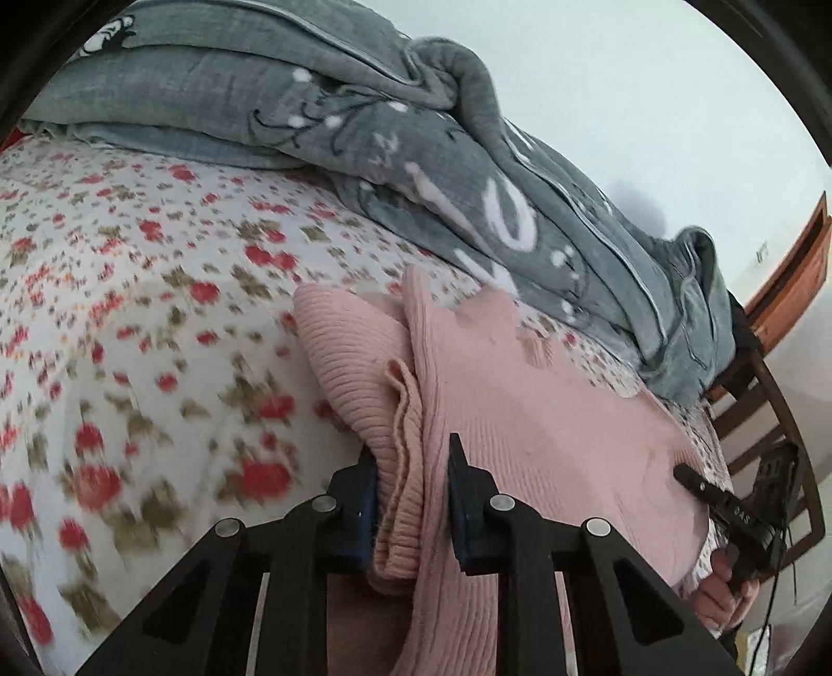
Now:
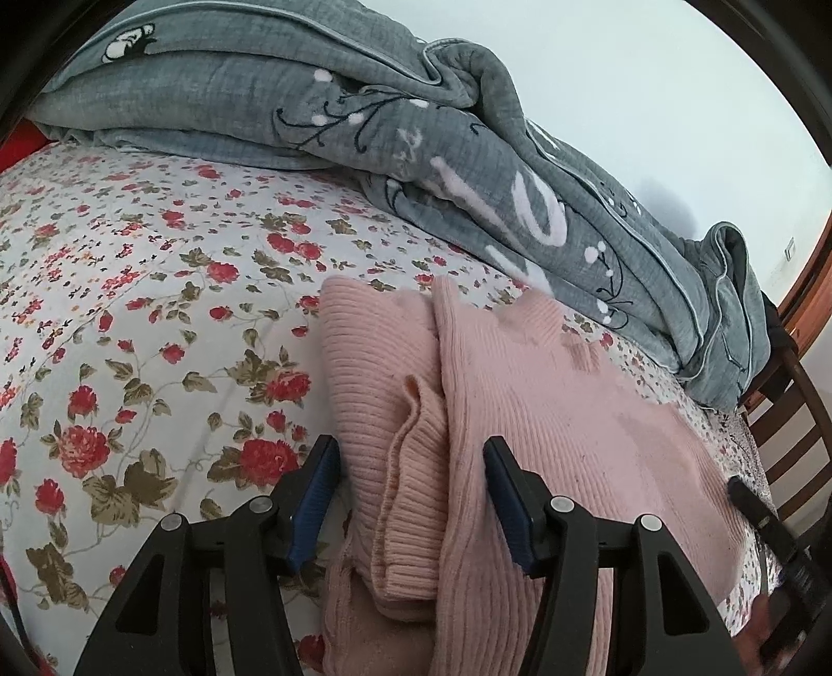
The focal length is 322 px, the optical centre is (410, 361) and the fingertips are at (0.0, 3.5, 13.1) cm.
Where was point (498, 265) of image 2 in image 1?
[465, 268]
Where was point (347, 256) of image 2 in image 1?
[321, 266]
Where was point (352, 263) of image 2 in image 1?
[327, 273]
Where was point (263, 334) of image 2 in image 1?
[249, 358]
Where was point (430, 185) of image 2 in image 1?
[403, 188]
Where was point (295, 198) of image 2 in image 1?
[270, 203]
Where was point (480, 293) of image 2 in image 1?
[448, 298]
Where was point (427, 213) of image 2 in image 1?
[400, 217]
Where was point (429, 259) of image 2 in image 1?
[400, 265]
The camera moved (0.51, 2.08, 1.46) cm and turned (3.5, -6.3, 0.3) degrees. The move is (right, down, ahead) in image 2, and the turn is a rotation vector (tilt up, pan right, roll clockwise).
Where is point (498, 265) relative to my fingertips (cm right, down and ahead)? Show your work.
Same point in image 1: (465, 268)
Lens distortion: too large to triangulate
Depth by eye ≈ 32.8 cm
Right of the camera ≈ 9.5 cm
Down from the camera ≈ -10.4 cm
Offset = (right, down, depth) − fingertips = (9.5, -10.4, 32.8) − (0.0, 3.5, 13.1) = (9.5, -13.9, 19.7) cm
Would the fingertips close on that exact spot? no
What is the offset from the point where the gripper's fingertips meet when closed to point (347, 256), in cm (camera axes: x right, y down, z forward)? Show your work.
Same point in image 1: (321, 266)
Lens distortion: small
With the camera's turn undone = (321, 266) rotated by (-3.5, 6.3, -0.3) degrees = (359, 289)
Disparity in y = 289 − 256 = 33 px
Pixels from centre = 289 − 361 = -72 px
Depth = (focal length × move down − pixels from centre × move ahead) / disparity = (322 × 2.08 − (-72) × 1.46) / 33 = (669.76 − (-105.12)) / 33 = 774.88 / 33 = 23.5 cm
Right of the camera ≈ -4.9 cm
Down from the camera ≈ -8.1 cm
Offset = (right, down, depth) − fingertips = (-4.9, -8.1, 23.5) − (0.0, 3.5, 13.1) = (-4.9, -11.6, 10.4) cm
Would the fingertips close on that exact spot? no
